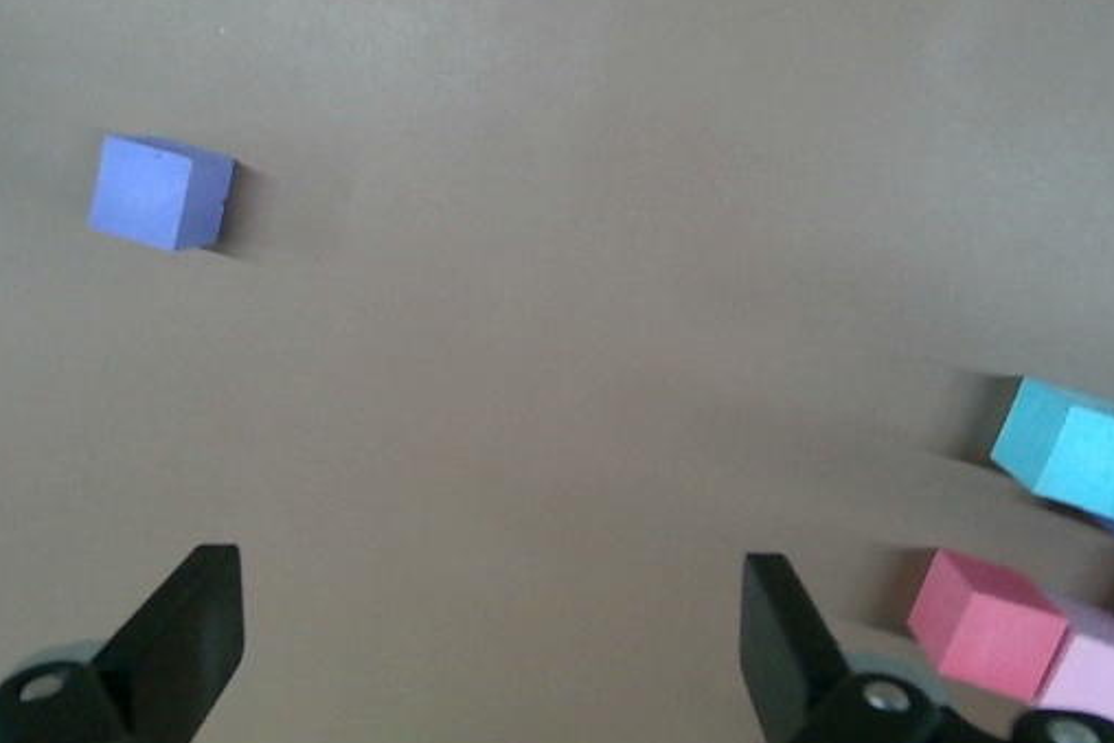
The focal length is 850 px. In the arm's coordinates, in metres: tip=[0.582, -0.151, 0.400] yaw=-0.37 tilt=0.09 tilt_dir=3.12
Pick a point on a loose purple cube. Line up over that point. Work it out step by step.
Loose purple cube: pixel (161, 193)
Where the gripper would land: (584, 296)
Error right in the picture ≈ -0.258 m
Error up in the picture ≈ 0.074 m
Picture right, in the arm's axes = (cos(yaw), sin(yaw)) = (cos(-0.37), sin(-0.37)) = (0.932, -0.362)
Picture up, in the arm's axes = (-sin(yaw), cos(yaw)) = (0.362, 0.932)
Move = error right · picture right + error up · picture up = -0.258 · (0.932, -0.362) + 0.074 · (0.362, 0.932) = (-0.214, 0.162) m
Goal = tip + move = (0.582, -0.151) + (-0.214, 0.162) = (0.368, 0.011) m
Length of the move = √((-0.214)² + 0.162²) = 0.268 m
Already lined up (within 0.02 m)? 0.268 ≥ 0.02, so no
